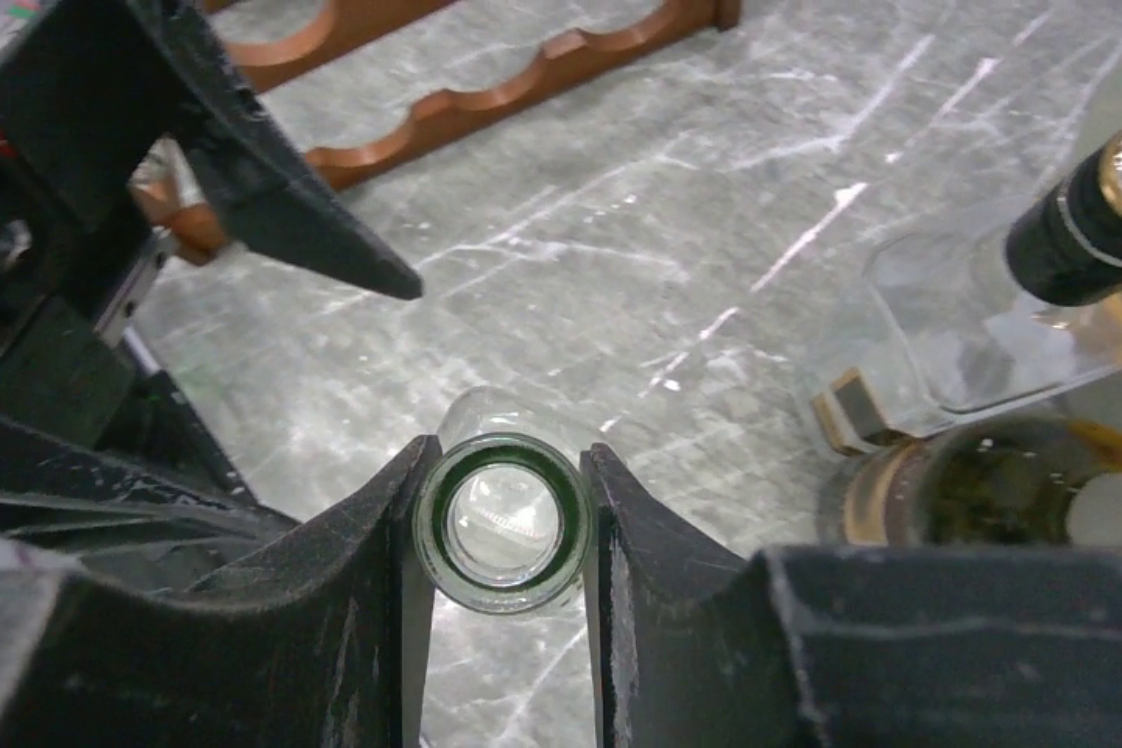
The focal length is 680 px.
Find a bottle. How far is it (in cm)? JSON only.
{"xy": [982, 320], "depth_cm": 19.7}
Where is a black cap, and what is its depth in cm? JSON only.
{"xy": [1100, 234], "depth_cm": 14.4}
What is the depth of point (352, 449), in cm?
45.3
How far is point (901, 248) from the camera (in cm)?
22.3
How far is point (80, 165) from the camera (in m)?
0.173
